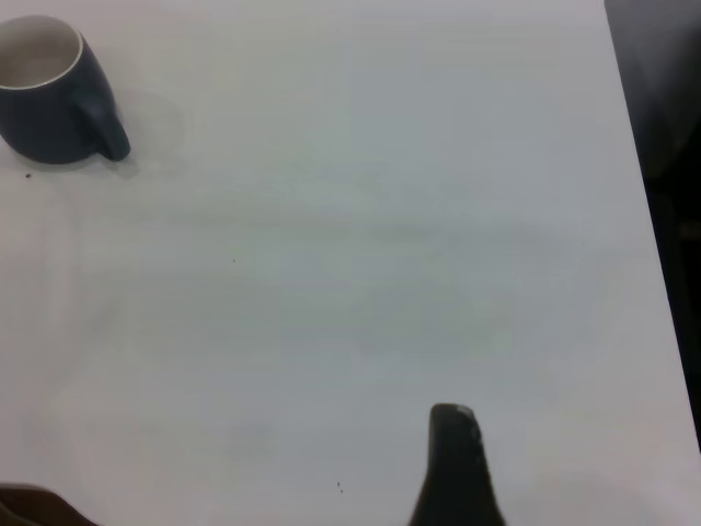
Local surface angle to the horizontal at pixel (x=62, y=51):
58 deg
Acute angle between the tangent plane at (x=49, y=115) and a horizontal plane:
88 deg
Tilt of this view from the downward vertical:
28 deg
